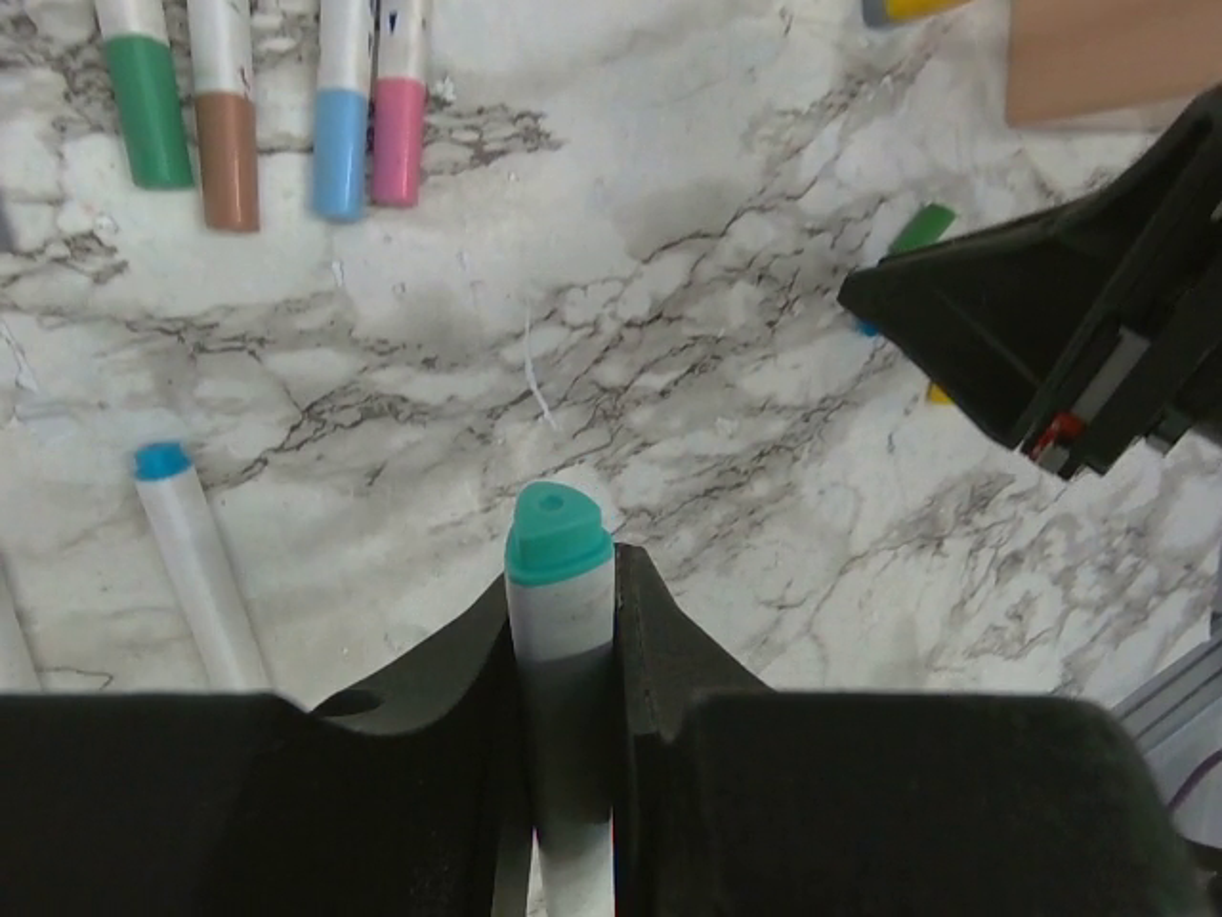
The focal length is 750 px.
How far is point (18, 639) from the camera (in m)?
0.176
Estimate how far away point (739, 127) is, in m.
0.260
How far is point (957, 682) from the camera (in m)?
0.411
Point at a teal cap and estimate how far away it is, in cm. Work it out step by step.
Pixel: (558, 543)
Endpoints: (510, 533), (608, 533)
Size in pixels = 608 - 510 = 98 px
Actual size ≈ 1.2 cm
Depth = focal length × actual size / size in pixels = 750 × 1.2 / 98 = 9.2 cm
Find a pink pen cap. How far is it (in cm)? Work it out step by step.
Pixel: (401, 94)
Endpoints: (374, 102), (424, 103)
Size in pixels = √((424 - 374)² + (103 - 102)²) = 50 px
Actual size ≈ 1.3 cm
Depth = focal length × actual size / size in pixels = 750 × 1.3 / 50 = 19.5 cm
